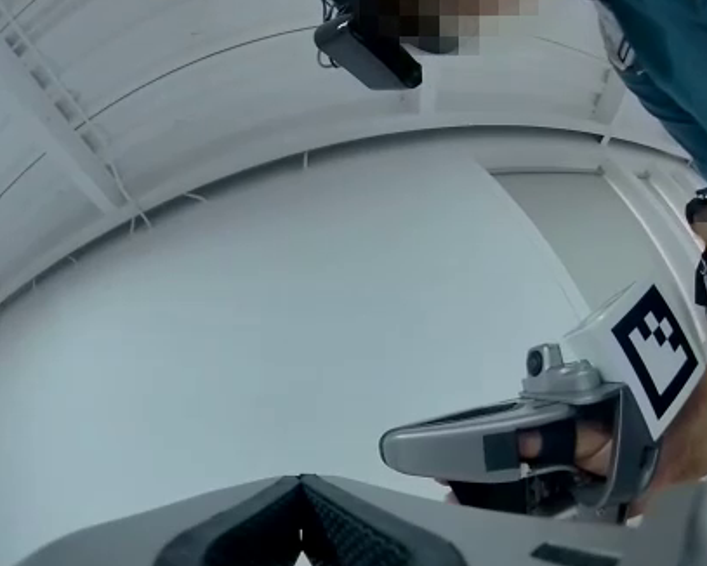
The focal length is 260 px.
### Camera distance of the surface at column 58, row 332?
Depth: 36.5 inches.

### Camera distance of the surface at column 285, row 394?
Depth: 31.8 inches.

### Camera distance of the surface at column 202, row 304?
Depth: 39.5 inches.

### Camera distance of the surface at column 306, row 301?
Depth: 39.3 inches.

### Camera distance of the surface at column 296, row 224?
Depth: 48.0 inches.

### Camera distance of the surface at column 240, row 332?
Depth: 36.7 inches.

